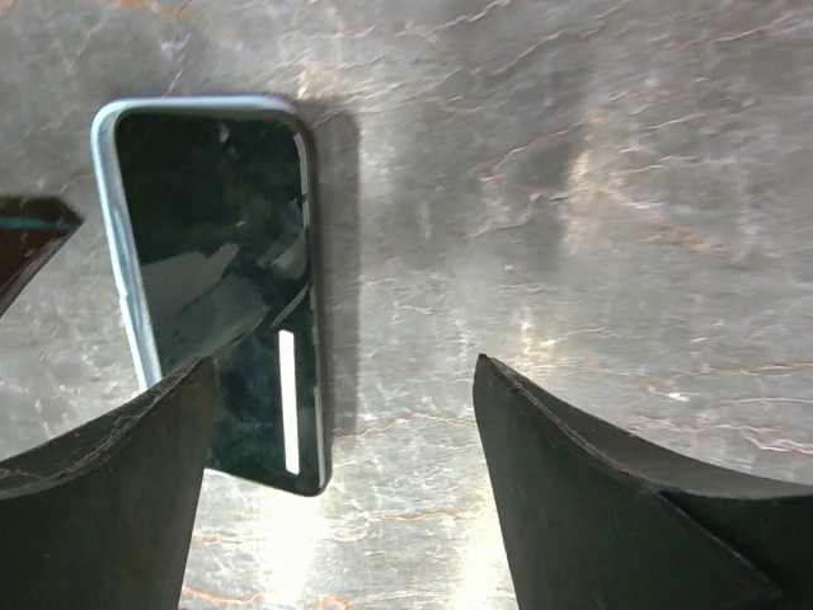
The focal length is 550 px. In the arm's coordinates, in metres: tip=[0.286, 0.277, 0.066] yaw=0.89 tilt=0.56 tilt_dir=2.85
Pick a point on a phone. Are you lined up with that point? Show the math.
Phone: pixel (202, 159)
Spot straight below the gripper: (380, 300)
Gap right in the image ≈ -0.061 m
Gap up in the image ≈ 0.050 m
Image right, in the arm's axes = (cos(yaw), sin(yaw)) = (cos(0.89), sin(0.89)) = (0.629, 0.777)
Image up, in the arm's axes = (-sin(yaw), cos(yaw)) = (-0.777, 0.629)
Move = gap right × image right + gap up × image up = -0.061 × (0.629, 0.777) + 0.050 × (-0.777, 0.629) = (-0.077, -0.016) m
New position = tip + move = (0.286, 0.277) + (-0.077, -0.016) = (0.209, 0.261) m
Distance to move = √((-0.077)² + (-0.016)²) = 0.079 m
Lined up (within 0.02 m)? 0.079 ≥ 0.02, so no
